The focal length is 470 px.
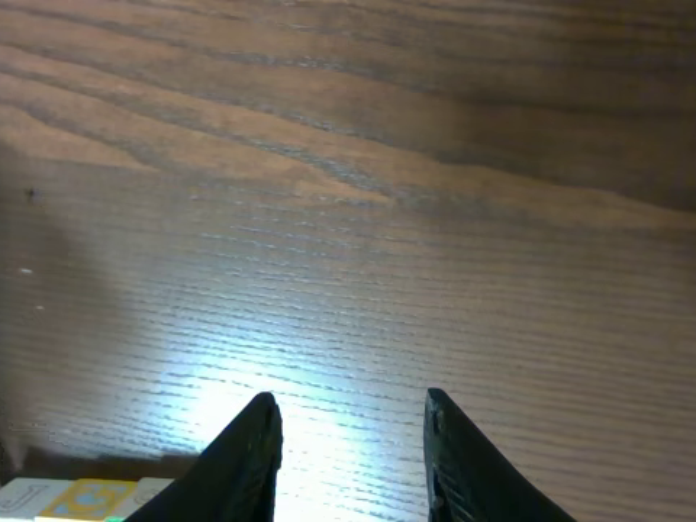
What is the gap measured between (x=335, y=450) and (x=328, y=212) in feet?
0.343

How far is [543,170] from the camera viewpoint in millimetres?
194

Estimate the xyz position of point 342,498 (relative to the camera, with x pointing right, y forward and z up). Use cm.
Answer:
(-0.2, 20.9, -10.5)

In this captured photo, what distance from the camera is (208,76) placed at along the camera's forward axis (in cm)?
19.9

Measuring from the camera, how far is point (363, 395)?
20.5 centimetres

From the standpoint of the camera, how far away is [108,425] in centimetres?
21.3

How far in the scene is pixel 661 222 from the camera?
0.633 feet

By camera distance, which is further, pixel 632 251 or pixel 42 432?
pixel 42 432

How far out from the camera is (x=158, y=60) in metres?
0.200

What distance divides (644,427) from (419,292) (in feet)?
0.364

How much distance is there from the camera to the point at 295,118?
0.651ft

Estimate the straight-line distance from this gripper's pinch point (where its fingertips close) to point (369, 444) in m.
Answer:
0.121

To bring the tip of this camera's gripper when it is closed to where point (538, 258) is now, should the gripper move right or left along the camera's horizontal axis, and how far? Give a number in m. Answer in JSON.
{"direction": "right", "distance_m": 0.081}

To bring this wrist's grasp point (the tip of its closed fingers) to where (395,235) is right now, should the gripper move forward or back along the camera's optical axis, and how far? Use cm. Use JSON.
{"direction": "forward", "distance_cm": 10.5}

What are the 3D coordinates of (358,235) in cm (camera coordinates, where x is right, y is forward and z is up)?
(0.5, 20.1, 1.1)

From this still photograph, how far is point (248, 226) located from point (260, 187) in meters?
0.018

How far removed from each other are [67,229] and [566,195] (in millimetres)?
216

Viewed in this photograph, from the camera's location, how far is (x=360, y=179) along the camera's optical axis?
0.199 meters

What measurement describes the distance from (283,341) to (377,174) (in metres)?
0.082

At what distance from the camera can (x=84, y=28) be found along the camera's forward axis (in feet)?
0.659

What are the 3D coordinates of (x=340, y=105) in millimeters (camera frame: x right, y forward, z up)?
(-3, 197, 65)

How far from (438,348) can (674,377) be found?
0.099 m

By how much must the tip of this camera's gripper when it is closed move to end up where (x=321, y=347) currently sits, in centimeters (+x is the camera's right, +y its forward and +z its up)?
(-1.0, 11.0, -0.3)
